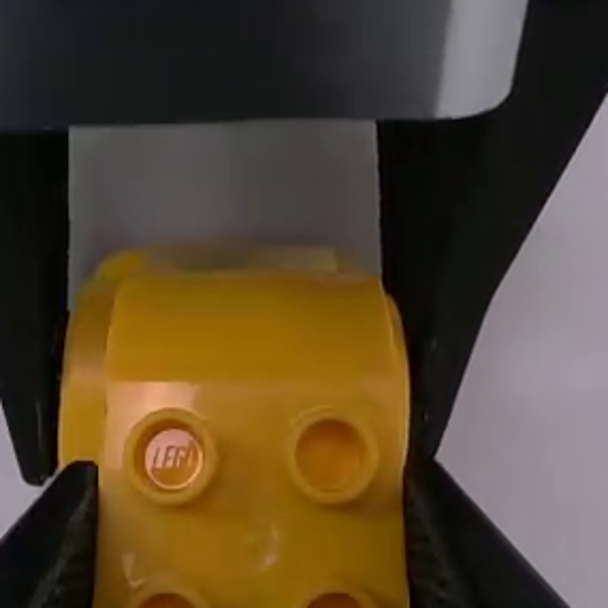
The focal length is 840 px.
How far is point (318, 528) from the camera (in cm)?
8.2
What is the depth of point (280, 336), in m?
0.092
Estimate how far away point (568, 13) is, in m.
0.103
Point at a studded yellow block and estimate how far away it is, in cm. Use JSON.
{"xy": [235, 382], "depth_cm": 8.8}
